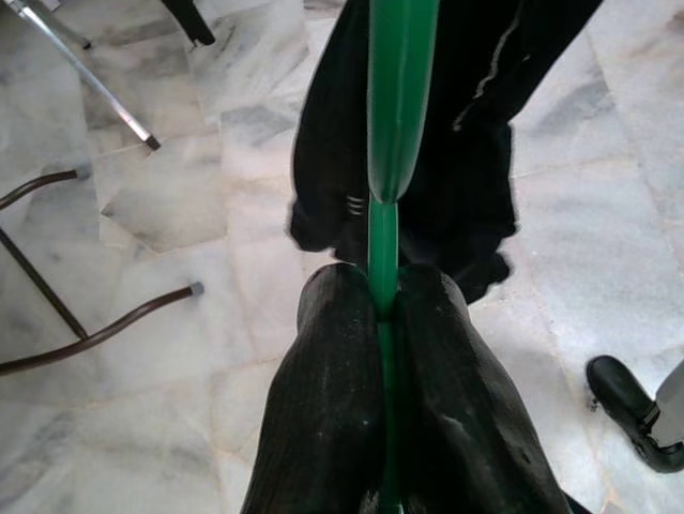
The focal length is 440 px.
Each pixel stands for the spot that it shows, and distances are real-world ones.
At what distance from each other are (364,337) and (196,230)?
3.159 ft

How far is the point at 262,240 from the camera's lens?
935 millimetres

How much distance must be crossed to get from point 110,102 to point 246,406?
73.4 cm

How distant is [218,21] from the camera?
1.15 meters

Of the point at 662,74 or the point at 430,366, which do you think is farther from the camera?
the point at 662,74

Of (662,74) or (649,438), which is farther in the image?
(662,74)

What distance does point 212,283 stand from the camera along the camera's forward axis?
0.93 m

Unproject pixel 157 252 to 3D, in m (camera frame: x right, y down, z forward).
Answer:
(-0.410, -0.010, 0.969)

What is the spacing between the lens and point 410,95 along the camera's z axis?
6.5cm

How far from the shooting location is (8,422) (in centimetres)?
92.1

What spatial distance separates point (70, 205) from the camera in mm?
1048

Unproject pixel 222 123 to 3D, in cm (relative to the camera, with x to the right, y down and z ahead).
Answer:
(-28.8, -32.0, 104.4)

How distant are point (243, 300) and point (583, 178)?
2.414 ft

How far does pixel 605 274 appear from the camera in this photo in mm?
798

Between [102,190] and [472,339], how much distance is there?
3.806ft

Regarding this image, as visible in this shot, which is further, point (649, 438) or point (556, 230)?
point (556, 230)

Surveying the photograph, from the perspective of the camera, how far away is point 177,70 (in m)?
1.12

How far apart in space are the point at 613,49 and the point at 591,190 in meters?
0.35

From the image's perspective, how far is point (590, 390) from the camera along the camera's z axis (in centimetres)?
73.4

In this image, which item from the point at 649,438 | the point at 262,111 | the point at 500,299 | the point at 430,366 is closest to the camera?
the point at 430,366

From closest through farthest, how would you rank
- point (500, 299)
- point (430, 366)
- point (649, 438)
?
point (430, 366) → point (649, 438) → point (500, 299)

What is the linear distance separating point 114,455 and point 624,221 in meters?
1.10

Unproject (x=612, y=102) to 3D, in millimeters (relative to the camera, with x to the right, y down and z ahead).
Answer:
(572, -327, 904)
